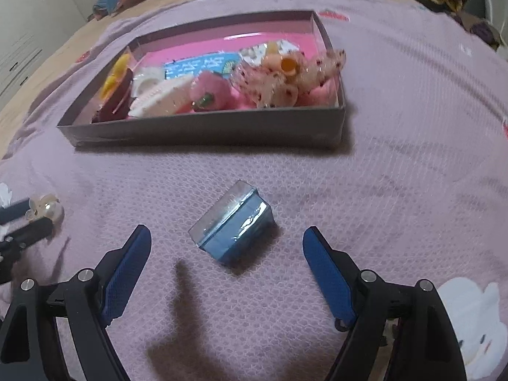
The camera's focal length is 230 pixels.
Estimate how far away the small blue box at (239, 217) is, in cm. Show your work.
Actual size ≈ 4.1 cm
Endpoints: (205, 250), (261, 197)
Size in the image = sqrt((261 - 205)^2 + (250 - 197)^2) = 77 px
Depth = focal length * actual size / size in the image = 230 * 4.1 / 77 = 12.2 cm
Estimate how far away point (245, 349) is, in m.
0.098
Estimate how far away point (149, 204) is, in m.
0.167
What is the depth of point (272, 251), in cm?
12.9
